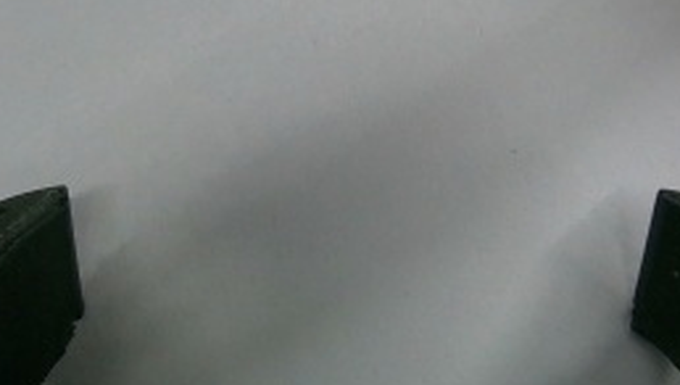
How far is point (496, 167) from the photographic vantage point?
124 mm

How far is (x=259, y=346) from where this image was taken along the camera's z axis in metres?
0.107

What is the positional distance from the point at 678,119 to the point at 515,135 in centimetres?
3.9

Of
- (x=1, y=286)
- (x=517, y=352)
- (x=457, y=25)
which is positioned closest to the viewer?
(x=1, y=286)

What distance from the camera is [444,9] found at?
0.139 meters

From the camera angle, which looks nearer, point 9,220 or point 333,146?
point 9,220

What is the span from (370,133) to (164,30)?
5.4 centimetres

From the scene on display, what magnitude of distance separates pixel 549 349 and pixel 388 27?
7.8cm

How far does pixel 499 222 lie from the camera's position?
0.120 metres

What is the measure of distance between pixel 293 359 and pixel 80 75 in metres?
0.078

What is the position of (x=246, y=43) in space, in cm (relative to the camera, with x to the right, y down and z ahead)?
(-2.2, -3.5, 13.1)

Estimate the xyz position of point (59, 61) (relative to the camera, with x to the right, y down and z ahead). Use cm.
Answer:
(-6.4, -3.0, 12.6)

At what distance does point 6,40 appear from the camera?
0.415 feet

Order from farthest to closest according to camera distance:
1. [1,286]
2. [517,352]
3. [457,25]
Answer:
[457,25] → [517,352] → [1,286]

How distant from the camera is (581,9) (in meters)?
0.143

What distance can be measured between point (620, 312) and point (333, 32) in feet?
0.273

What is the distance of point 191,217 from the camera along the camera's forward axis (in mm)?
115

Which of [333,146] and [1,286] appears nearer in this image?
[1,286]

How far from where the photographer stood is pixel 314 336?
10.8cm

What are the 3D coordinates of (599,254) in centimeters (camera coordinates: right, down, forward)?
(5.2, 1.2, 11.9)

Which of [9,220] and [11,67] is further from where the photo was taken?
[11,67]

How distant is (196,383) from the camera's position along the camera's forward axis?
0.102 metres

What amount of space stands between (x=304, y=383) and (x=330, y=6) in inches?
3.39
